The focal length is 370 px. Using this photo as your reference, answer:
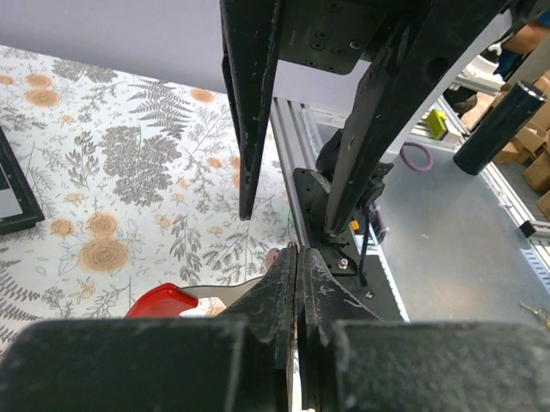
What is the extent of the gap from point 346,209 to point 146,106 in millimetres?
534

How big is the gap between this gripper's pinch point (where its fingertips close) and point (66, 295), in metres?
0.31

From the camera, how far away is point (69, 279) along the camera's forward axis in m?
0.38

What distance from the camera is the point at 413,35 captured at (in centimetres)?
11.0

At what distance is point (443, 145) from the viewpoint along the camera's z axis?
857 mm

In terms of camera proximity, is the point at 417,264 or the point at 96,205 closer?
the point at 96,205

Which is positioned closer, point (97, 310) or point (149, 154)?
point (97, 310)

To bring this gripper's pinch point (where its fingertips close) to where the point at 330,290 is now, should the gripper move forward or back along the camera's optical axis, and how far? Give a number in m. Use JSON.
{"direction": "back", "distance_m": 0.054}

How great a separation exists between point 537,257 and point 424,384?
2.685ft

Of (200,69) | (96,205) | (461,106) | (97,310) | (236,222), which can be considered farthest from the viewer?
(461,106)

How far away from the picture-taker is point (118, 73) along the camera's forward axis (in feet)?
2.09

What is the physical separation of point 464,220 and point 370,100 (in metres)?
0.64

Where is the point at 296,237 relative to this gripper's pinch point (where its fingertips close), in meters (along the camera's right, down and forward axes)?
(0.021, 0.024, 0.368)

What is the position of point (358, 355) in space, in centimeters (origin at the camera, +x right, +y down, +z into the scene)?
(0.7, 1.3, 3.1)

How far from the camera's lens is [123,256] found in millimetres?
417

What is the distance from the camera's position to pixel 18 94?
53.2 centimetres

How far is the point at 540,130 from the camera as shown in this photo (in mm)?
3020

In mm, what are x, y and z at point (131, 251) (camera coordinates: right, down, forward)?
(-158, 51, 424)

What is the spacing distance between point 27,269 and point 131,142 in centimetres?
22.5

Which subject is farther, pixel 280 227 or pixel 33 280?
pixel 280 227

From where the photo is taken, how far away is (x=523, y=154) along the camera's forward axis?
9.861ft

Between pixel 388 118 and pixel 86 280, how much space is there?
14.27 inches

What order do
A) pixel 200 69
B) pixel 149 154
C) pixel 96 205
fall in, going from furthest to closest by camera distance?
pixel 200 69 → pixel 149 154 → pixel 96 205

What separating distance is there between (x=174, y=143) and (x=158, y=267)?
217mm

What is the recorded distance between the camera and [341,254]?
0.51m

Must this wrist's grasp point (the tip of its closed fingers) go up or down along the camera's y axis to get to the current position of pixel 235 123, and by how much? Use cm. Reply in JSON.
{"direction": "up", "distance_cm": 5.6}

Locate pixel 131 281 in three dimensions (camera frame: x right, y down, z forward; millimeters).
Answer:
(-150, 79, 400)
